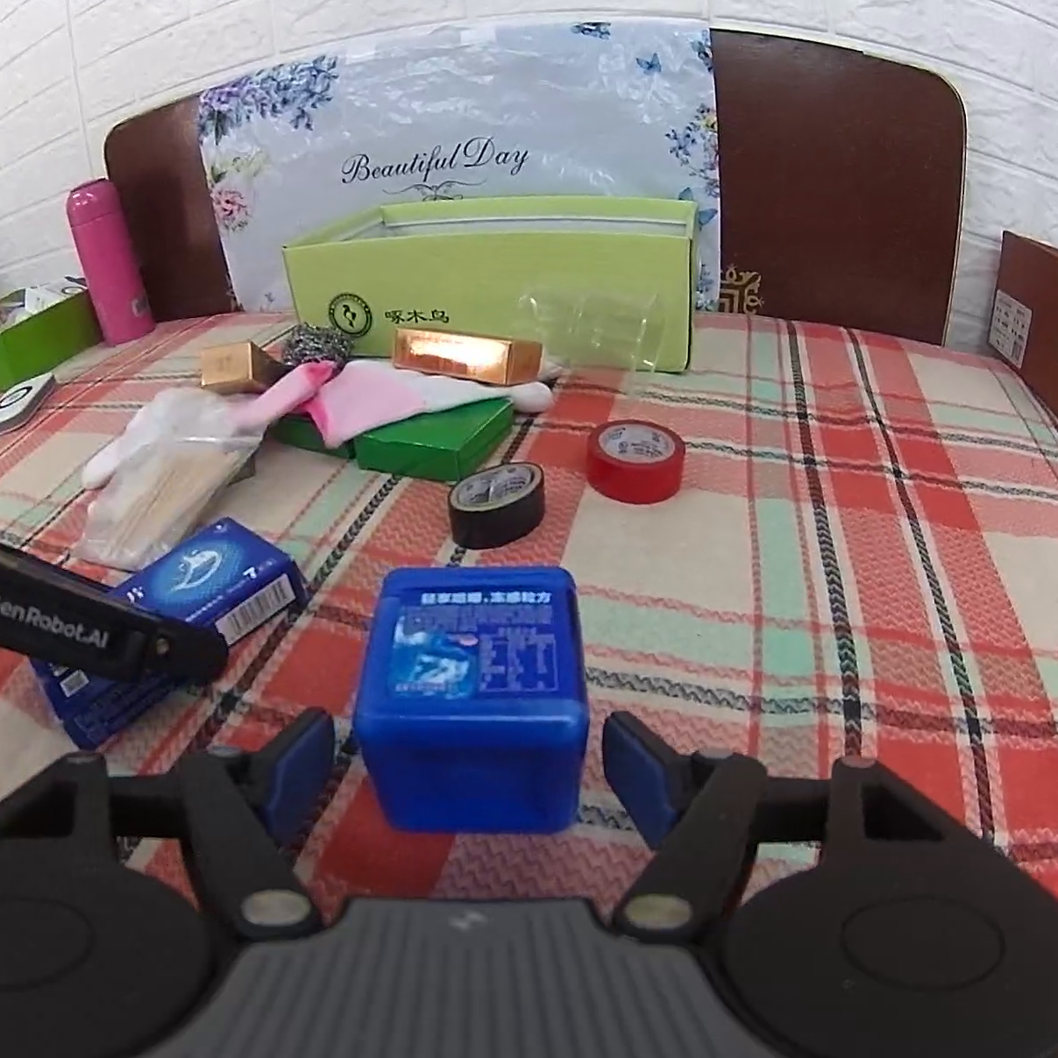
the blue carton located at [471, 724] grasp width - 5.2 centimeters.
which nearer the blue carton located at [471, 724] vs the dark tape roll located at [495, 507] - The blue carton.
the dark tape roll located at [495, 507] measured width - 4.1 centimeters.
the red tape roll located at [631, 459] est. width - 4.5 centimeters.
